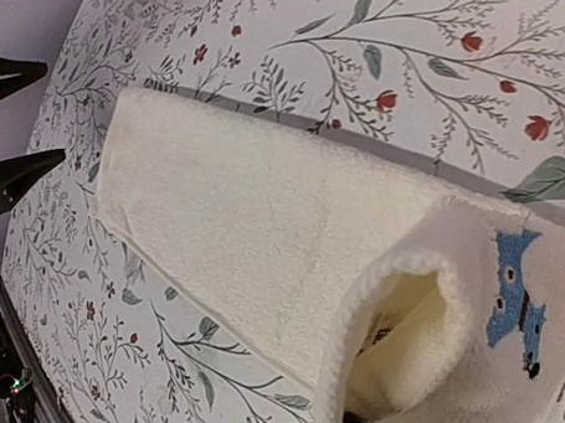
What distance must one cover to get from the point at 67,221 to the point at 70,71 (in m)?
0.22

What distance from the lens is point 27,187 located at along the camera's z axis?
0.34 m

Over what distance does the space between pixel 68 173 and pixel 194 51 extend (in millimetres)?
227

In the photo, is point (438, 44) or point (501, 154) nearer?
point (501, 154)

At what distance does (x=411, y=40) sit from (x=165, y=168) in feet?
0.62

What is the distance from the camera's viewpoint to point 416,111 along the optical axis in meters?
0.20

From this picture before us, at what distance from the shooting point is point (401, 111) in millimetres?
200

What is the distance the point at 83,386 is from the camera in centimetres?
36.6

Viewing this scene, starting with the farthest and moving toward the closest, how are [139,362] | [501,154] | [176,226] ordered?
[139,362] > [176,226] > [501,154]

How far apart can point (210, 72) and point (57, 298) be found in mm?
303

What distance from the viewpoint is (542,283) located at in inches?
4.95

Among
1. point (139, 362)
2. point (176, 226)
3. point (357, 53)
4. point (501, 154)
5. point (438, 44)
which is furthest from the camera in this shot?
point (139, 362)

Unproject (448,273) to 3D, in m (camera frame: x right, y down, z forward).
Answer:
(0.034, 0.013, 0.082)

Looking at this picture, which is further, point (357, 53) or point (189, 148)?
point (189, 148)

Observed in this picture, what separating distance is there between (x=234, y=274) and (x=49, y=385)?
0.36 m

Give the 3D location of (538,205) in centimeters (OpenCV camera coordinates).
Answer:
(10.5, -0.3, 15.3)

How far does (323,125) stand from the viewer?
22.9 centimetres

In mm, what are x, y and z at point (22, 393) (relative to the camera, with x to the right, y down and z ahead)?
(-356, 238, 464)

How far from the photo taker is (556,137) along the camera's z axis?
0.15 meters

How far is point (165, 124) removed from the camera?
0.997ft

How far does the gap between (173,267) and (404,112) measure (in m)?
0.18

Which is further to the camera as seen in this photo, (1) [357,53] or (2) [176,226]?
(2) [176,226]

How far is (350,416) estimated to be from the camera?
89 mm
